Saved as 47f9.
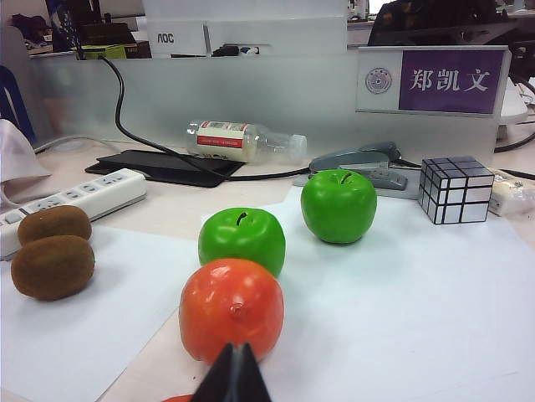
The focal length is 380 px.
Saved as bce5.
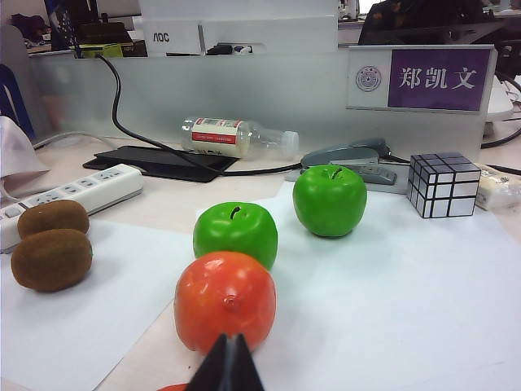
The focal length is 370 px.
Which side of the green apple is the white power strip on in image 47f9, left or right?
Left
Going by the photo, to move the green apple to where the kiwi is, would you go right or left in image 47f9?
Left
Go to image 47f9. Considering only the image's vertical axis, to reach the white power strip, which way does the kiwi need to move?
Up
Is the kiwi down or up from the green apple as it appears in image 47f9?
Down
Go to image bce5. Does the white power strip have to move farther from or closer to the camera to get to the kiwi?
Closer
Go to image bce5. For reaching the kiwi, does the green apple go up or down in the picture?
Down
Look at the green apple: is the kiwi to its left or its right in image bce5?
Left
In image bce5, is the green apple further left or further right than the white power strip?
Right
